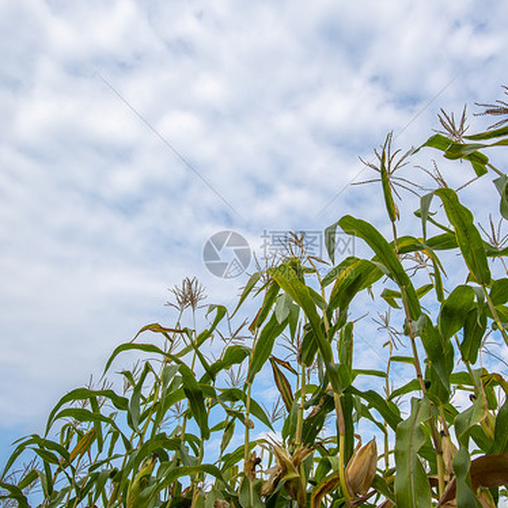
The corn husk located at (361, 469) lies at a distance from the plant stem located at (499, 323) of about 0.62 metres.
